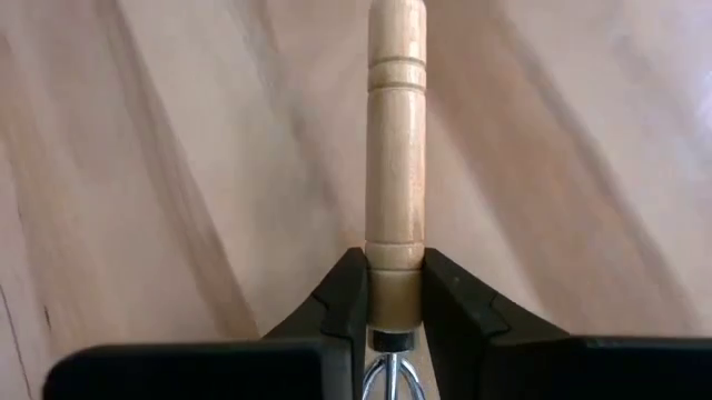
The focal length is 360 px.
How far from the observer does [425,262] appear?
0.304 ft

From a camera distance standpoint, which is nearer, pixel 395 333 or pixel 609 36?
pixel 395 333

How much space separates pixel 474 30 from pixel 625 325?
11.8cm

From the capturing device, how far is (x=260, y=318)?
0.12m

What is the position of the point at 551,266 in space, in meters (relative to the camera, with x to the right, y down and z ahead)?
(0.065, 0.023, 0.124)

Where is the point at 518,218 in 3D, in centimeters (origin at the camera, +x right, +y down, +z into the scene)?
(5.5, 0.7, 12.7)

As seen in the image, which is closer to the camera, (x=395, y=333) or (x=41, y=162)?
(x=395, y=333)

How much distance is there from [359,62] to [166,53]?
0.250ft

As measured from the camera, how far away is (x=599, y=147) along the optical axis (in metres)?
0.13

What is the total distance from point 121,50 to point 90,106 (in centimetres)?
2.5

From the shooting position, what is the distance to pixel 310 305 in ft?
0.23

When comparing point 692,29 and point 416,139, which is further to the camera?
point 692,29

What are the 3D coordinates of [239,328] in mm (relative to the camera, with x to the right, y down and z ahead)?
(-43, 45, 124)

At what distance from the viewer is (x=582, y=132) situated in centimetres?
13.0

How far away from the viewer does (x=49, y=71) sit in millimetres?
140

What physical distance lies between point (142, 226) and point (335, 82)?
3.49 inches

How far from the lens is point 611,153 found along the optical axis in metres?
0.13

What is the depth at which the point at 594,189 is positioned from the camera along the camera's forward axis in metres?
0.13

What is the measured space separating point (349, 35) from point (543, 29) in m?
0.07

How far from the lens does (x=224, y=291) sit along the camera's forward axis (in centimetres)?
12.6
